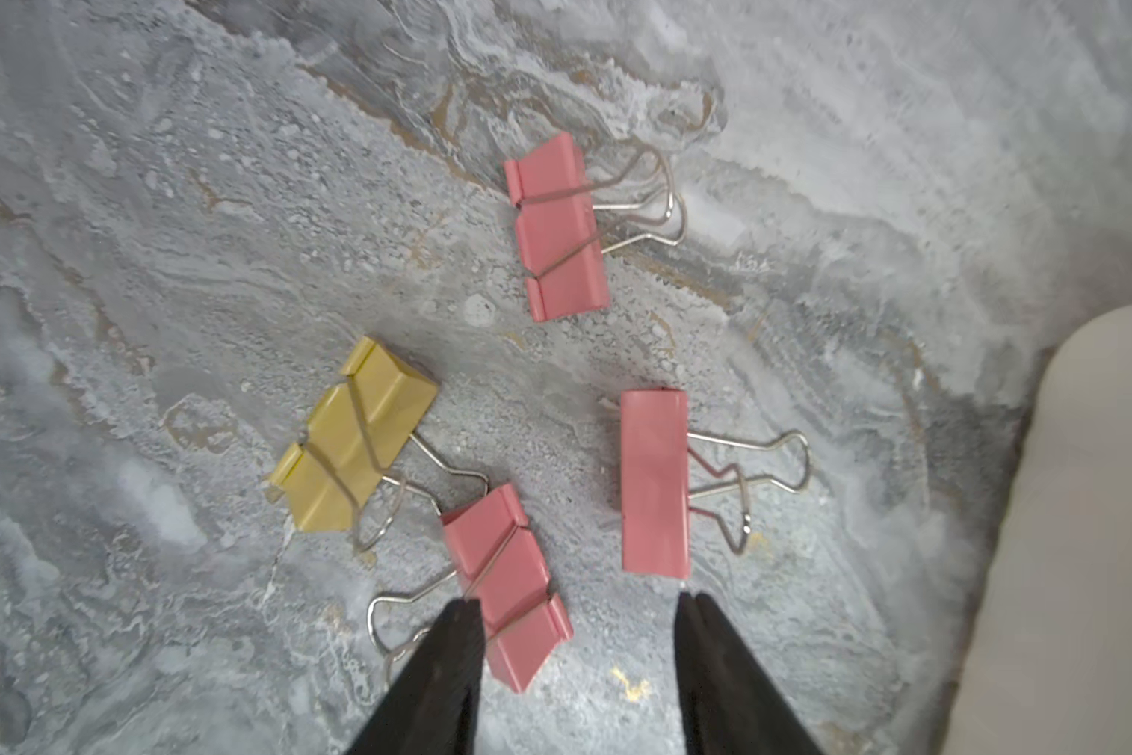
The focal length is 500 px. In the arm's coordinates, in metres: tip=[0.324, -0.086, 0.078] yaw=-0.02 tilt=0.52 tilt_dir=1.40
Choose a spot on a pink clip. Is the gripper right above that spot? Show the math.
Pink clip: at (503, 574)
Where the gripper would land: (560, 502)
Gap right in the image ≈ -0.018 m
Gap up in the image ≈ -0.015 m
Image right, in the arm's axes = (cos(yaw), sin(yaw)) = (cos(-0.02), sin(-0.02)) = (1.000, -0.020)
Image up, in the arm's axes = (-sin(yaw), cos(yaw)) = (0.020, 1.000)
Move = gap right · image right + gap up · image up = -0.018 · (1.000, -0.020) + (-0.015) · (0.020, 1.000) = (-0.018, -0.015) m
Target = tip + move = (0.324, -0.086) + (-0.018, -0.015) = (0.306, -0.101) m
Length of the move = √((-0.018)² + (-0.015)²) = 0.023 m
Lined up (within 0.02 m)? 0.023 ≥ 0.02, so no
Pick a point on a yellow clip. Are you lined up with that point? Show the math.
Yellow clip: at (324, 475)
Where the gripper would land: (560, 502)
Gap right in the image ≈ -0.067 m
Gap up in the image ≈ 0.015 m
Image right, in the arm's axes = (cos(yaw), sin(yaw)) = (cos(-0.02), sin(-0.02)) = (1.000, -0.020)
Image up, in the arm's axes = (-sin(yaw), cos(yaw)) = (0.020, 1.000)
Move = gap right · image right + gap up · image up = -0.067 · (1.000, -0.020) + 0.015 · (0.020, 1.000) = (-0.067, 0.016) m
Target = tip + move = (0.324, -0.086) + (-0.067, 0.016) = (0.257, -0.070) m
Length of the move = √((-0.067)² + 0.016²) = 0.069 m
Lined up (within 0.02 m)? 0.069 ≥ 0.02, so no
